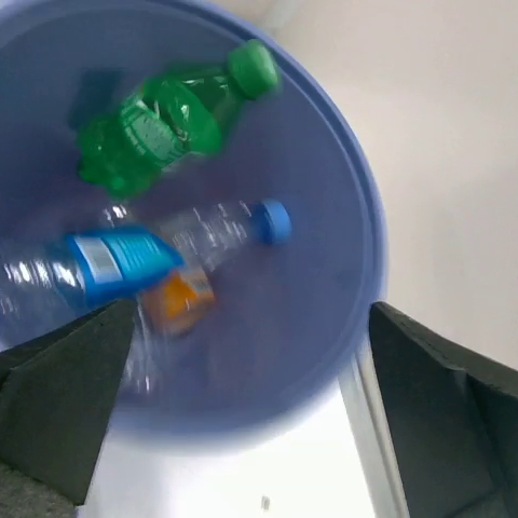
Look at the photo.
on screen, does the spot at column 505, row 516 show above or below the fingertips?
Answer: below
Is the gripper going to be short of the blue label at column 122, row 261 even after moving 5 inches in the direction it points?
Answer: no
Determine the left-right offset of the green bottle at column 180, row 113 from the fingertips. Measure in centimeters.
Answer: left 4.6 centimeters
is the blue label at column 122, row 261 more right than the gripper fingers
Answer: no
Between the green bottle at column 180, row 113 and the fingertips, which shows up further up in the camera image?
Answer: the green bottle at column 180, row 113
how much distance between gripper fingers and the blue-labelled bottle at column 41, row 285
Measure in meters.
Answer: 0.132 meters
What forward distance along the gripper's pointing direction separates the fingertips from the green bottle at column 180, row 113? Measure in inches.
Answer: 5.8 inches
